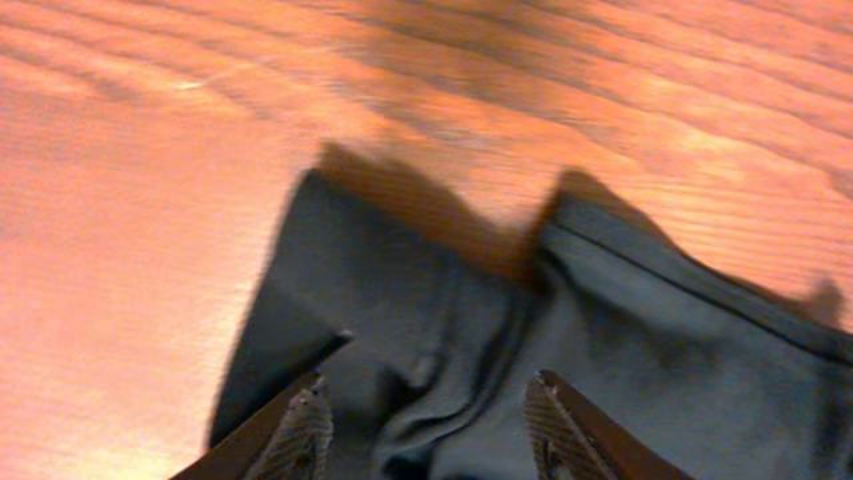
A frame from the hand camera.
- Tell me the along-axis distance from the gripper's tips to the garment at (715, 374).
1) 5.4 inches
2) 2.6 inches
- 2
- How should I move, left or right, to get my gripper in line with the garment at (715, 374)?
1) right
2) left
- 1
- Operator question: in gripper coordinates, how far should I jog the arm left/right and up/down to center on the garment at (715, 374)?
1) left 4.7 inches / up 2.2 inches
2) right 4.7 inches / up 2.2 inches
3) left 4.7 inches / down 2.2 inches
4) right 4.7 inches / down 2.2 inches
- 4
